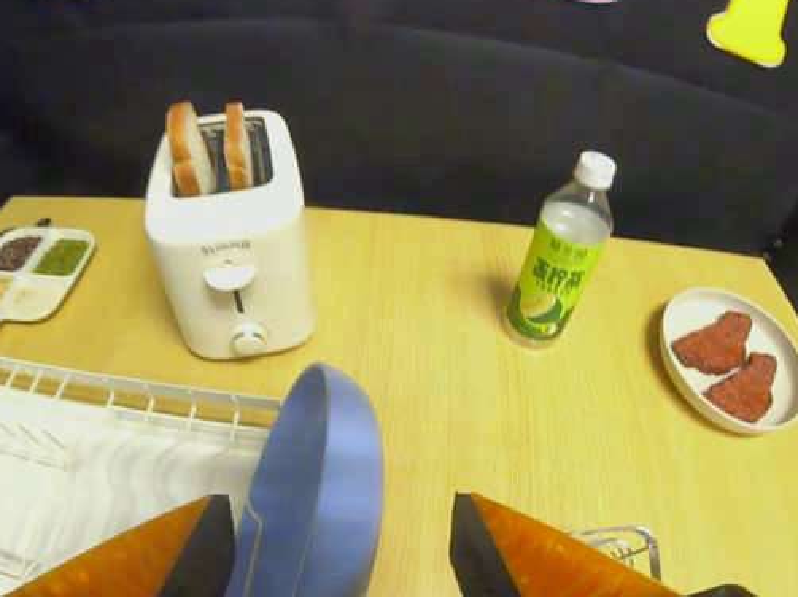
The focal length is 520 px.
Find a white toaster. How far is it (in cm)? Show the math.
Pixel: (226, 235)
Edge pixels: (153, 247), (304, 224)
Apparent span = sqrt((304 - 153)^2 + (247 - 224)^2) = 153 px
True span ≈ 10.9 cm
Distance from the camera = focal length * true span / apparent span = 520 * 10.9 / 153 = 37.0 cm
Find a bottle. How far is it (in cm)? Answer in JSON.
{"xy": [573, 227], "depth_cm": 37.6}
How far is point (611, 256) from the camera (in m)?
0.575
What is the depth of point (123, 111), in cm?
57.5
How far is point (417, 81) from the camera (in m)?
0.556
